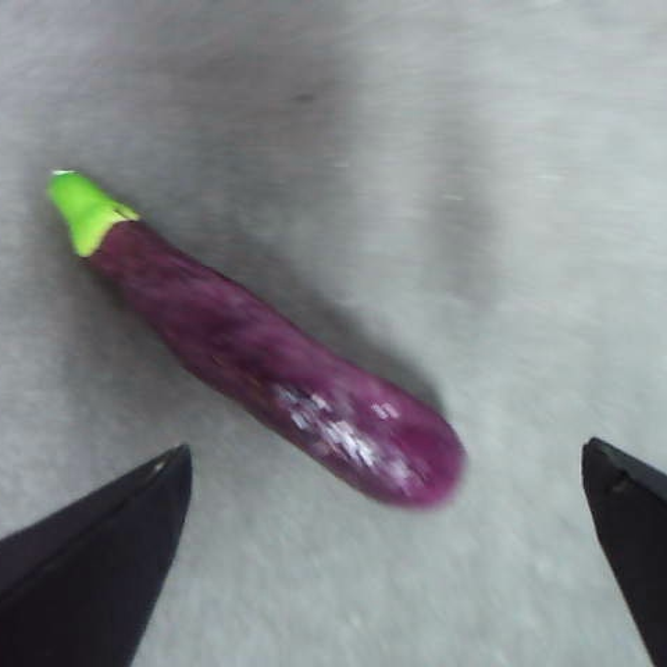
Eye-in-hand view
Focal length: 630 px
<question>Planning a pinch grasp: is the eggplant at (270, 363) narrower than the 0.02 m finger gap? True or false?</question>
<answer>False.</answer>
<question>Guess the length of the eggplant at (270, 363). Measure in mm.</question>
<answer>Around 156 mm.</answer>
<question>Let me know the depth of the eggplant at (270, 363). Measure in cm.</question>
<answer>Around 20.6 cm.</answer>
